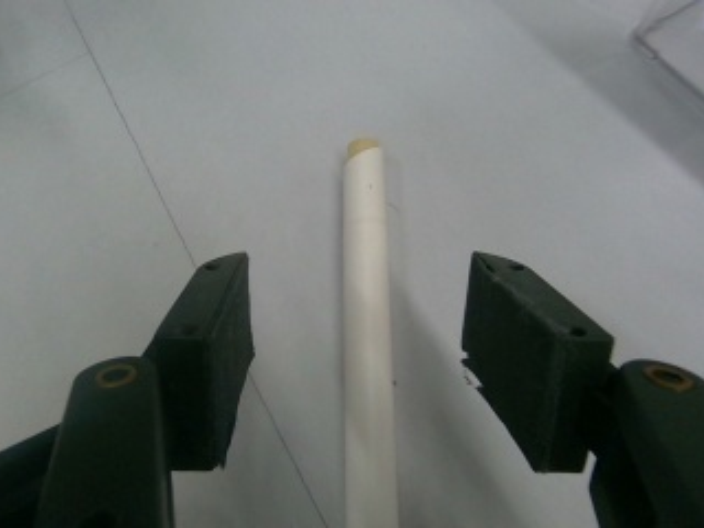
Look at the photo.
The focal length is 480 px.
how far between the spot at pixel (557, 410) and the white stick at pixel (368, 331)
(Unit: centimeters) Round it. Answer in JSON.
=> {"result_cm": 6}
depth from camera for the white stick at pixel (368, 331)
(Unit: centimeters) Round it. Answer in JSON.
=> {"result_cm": 13}
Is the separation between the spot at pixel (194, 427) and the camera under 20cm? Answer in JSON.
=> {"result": true}
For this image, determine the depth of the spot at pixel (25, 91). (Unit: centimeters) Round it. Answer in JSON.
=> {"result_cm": 18}
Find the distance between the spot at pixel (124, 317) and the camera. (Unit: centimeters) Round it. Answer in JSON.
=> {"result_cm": 14}
